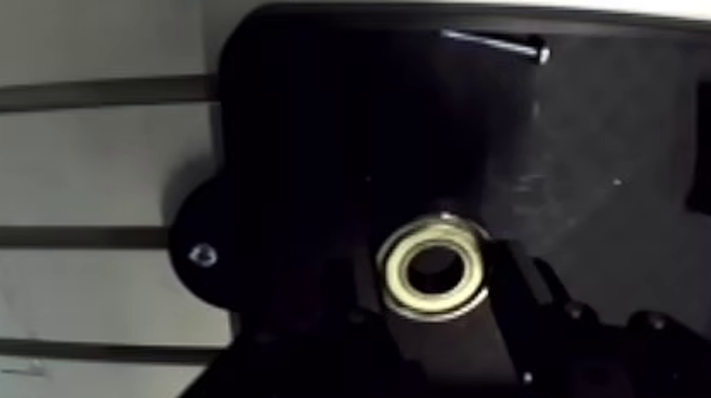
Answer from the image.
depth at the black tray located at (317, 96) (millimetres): 185
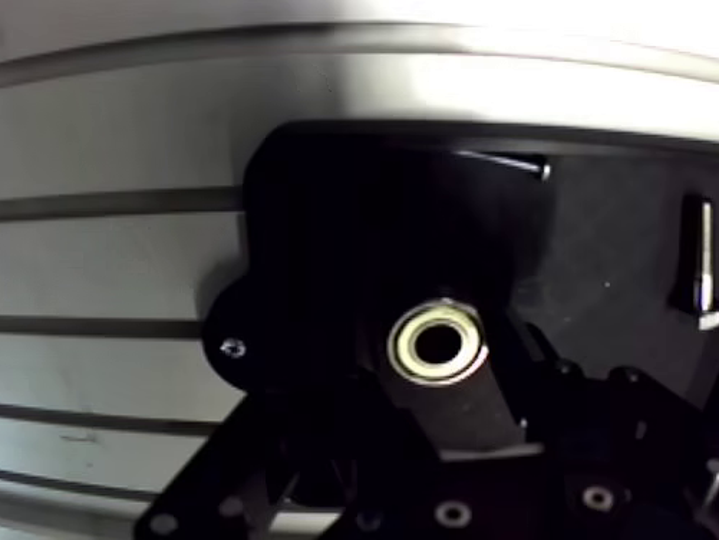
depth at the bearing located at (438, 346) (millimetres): 183
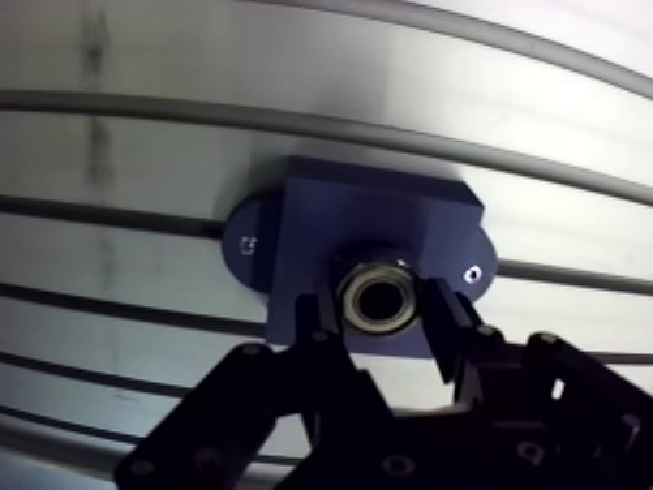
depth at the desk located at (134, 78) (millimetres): 175
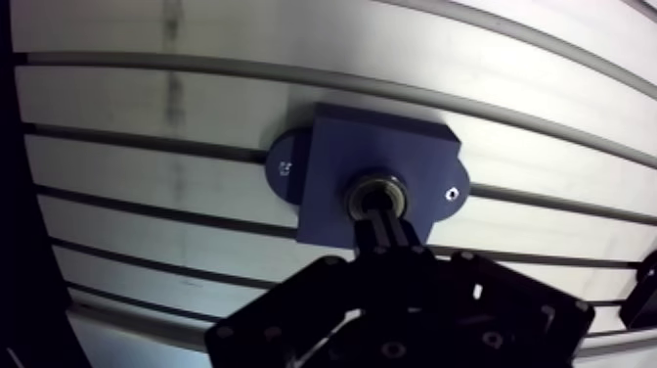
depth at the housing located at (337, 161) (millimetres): 185
